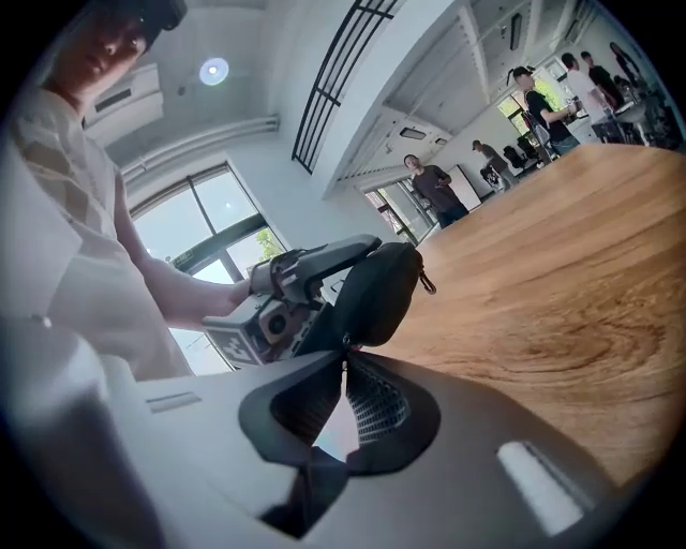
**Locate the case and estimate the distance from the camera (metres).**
(375, 296), 0.11 m

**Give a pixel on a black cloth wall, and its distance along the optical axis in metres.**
I can't spot any black cloth wall.

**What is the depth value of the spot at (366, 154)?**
2.80 m.

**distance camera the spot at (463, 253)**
0.40 m.

